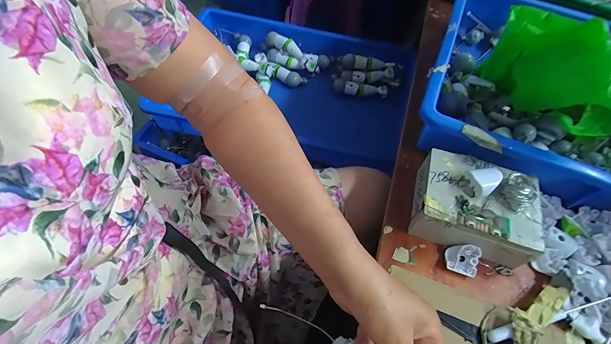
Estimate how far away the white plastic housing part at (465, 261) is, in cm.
34.8
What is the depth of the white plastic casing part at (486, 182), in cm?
34.6
